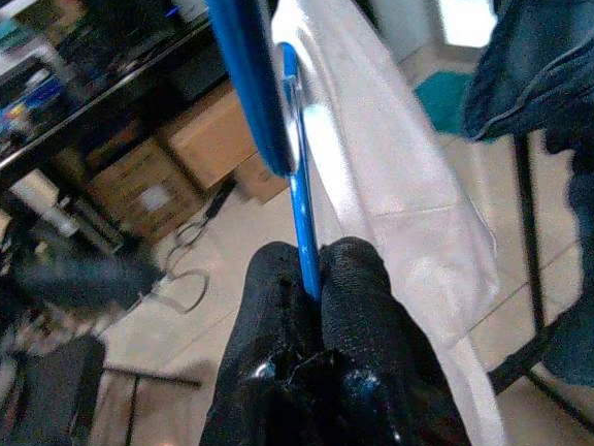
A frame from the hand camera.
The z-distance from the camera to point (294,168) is 6.9 cm.
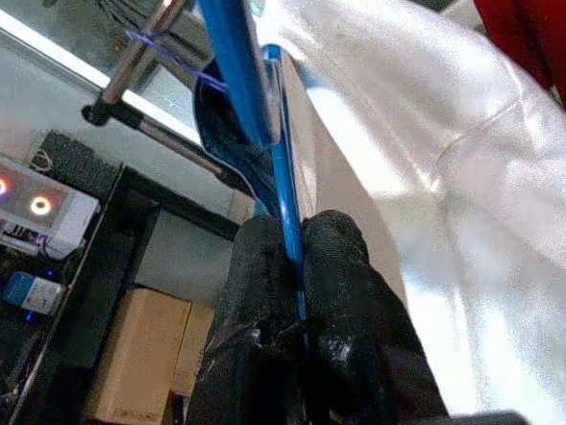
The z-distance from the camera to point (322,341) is 6.2 cm.
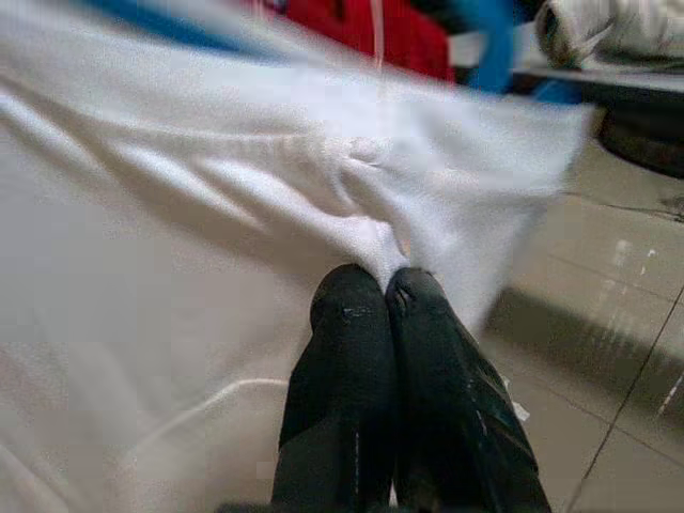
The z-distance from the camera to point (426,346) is 6.6 cm.
